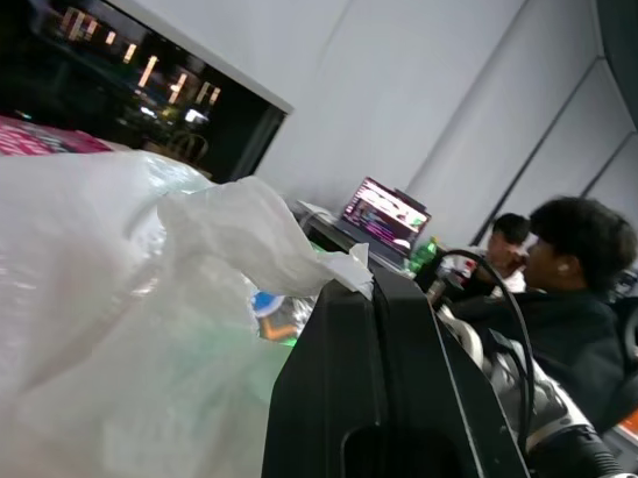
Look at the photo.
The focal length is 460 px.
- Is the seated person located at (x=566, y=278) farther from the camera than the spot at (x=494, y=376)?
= yes
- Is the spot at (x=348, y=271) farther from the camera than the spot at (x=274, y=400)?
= yes
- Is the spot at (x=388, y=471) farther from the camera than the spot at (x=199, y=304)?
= no
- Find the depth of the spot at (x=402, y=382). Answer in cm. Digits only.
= 6.1
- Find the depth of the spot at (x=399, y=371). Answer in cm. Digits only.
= 6.2
